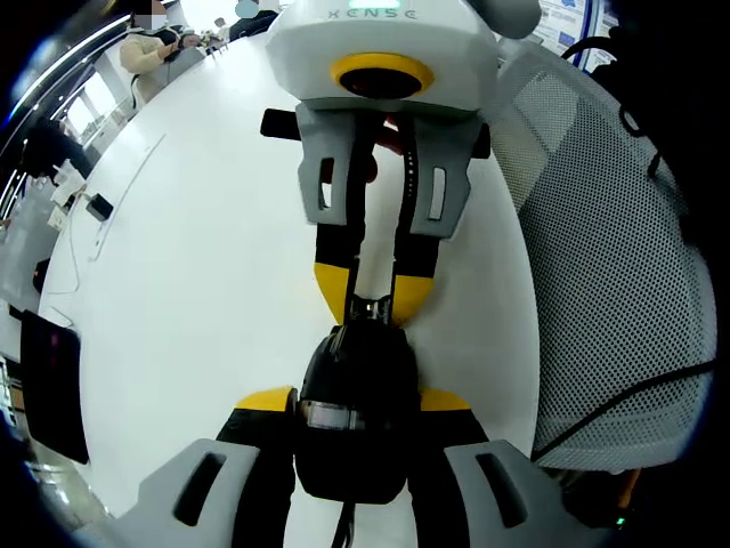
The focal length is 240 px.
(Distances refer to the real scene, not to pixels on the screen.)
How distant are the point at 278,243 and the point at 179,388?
0.16m

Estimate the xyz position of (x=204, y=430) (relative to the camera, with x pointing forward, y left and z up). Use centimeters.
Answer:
(13.8, 12.7, -12.5)

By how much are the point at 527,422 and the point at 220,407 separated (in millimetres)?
241

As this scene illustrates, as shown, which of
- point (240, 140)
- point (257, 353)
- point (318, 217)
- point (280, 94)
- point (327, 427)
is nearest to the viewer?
point (327, 427)

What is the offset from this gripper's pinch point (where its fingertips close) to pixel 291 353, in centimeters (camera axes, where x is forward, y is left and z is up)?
(4.6, 5.2, 0.5)

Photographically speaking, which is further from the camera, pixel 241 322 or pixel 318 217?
pixel 241 322

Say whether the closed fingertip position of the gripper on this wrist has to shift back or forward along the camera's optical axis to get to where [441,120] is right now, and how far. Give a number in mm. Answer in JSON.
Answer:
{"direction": "back", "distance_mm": 26}

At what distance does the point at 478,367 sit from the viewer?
151mm

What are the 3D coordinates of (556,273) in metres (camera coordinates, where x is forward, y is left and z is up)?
(0.167, -0.179, 0.005)

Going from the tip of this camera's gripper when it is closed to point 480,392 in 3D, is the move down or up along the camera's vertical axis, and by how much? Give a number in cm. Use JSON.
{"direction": "down", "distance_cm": 2.3}

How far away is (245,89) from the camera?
34.3 centimetres

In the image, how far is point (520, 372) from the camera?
0.14 meters

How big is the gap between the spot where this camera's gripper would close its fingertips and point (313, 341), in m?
0.06

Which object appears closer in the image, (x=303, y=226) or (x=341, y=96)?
(x=341, y=96)

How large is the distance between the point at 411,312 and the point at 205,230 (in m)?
0.21

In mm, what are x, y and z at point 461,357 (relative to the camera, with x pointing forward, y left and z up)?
(154, -72, -56)

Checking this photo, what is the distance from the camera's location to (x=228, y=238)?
0.20 m

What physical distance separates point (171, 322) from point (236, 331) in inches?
3.15

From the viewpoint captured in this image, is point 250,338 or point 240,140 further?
point 240,140

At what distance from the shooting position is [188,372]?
157mm

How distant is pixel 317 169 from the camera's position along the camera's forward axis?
0.384 ft

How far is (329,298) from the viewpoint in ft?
0.50

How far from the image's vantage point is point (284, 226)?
0.20m

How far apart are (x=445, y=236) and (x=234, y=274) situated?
0.17 metres

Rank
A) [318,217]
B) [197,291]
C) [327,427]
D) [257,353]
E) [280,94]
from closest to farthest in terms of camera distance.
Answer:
[327,427], [318,217], [257,353], [197,291], [280,94]

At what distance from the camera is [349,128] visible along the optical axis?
102 mm

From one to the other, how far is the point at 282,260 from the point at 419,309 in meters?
0.11
